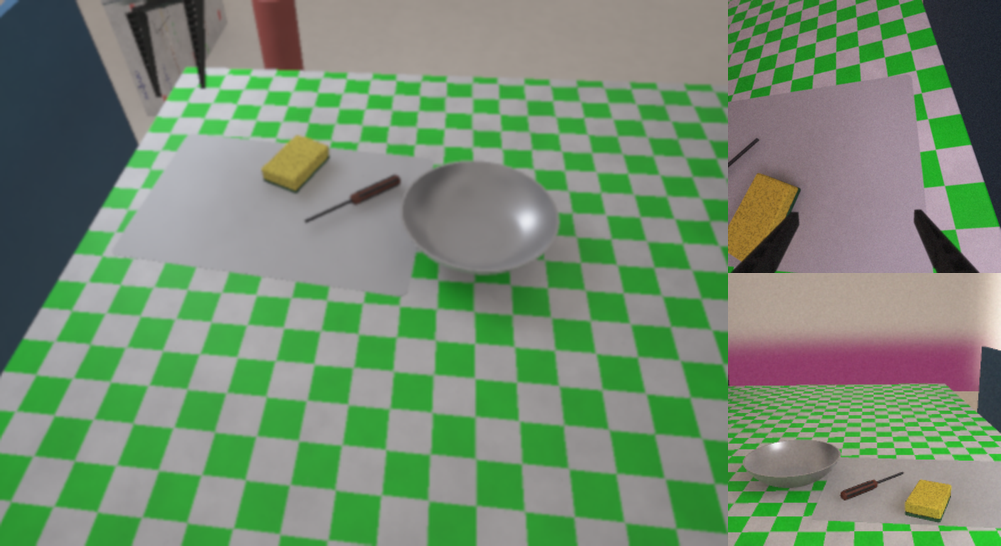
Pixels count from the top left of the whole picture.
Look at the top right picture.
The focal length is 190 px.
Relative to the camera, the sponge at (759, 213) sits at a depth of 216 millimeters.
The nearer to the camera, of the point at (894, 230) and the point at (828, 109), is the point at (894, 230).
Subtracting the depth of the point at (942, 219) from that of the point at (744, 80) gives 183 millimeters.
In this image, the depth of the point at (949, 225) is roughly 187 millimeters.
The distance between the lens and the point at (959, 85) is 696 millimeters.
Looking through the camera, the point at (840, 247) is about 202 millimeters away.
